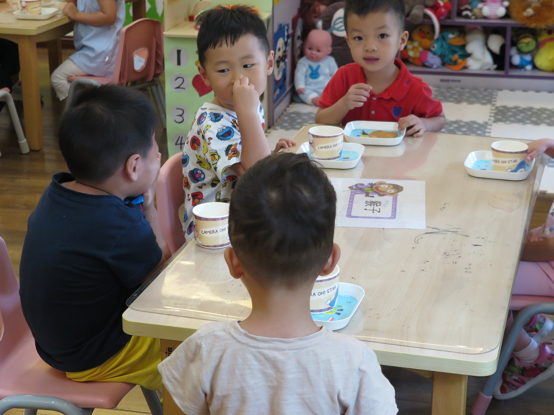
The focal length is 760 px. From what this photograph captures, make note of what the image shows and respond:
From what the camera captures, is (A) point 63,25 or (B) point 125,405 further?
(A) point 63,25

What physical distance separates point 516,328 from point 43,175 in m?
2.45

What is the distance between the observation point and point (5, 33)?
11.7ft

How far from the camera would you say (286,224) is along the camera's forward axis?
92 centimetres

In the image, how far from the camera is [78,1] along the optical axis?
3844mm

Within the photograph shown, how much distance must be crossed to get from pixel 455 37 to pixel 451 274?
3.69 metres

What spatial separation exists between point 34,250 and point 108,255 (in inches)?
5.3

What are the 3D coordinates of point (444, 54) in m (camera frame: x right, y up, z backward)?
(1.05, 0.97, -4.73)

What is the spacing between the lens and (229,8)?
181 centimetres

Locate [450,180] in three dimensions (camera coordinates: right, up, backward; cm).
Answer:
(40, 6, -175)

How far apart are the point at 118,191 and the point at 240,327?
57cm

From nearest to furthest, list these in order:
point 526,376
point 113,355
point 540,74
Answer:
point 113,355
point 526,376
point 540,74

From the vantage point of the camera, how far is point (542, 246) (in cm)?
169

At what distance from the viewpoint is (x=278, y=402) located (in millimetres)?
949

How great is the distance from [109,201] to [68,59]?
2639mm

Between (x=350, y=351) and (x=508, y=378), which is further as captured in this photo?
(x=508, y=378)

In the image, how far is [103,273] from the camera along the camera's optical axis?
1.40 metres

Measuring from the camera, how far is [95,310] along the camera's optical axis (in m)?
1.44

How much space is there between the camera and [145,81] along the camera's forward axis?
3747 millimetres

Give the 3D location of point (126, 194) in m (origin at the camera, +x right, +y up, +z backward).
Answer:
(-0.28, 0.03, -1.47)

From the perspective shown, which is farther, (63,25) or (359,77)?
(63,25)

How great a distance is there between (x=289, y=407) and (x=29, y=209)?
7.98ft

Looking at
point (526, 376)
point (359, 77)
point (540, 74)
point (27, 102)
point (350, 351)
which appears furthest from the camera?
point (540, 74)
